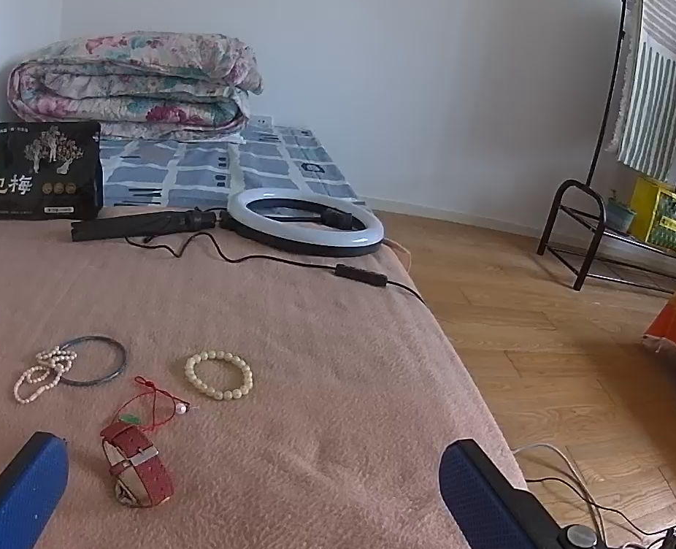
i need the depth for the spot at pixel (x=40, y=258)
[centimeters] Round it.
I'd say 48 cm.
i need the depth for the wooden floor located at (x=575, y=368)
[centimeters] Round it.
I'd say 115 cm.
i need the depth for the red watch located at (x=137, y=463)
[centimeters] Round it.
I'd say 22 cm.
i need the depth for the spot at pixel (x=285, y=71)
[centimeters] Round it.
I'd say 161 cm.
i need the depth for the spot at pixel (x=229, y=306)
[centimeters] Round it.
I'd say 47 cm.
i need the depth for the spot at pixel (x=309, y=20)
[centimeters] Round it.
I'd say 153 cm.
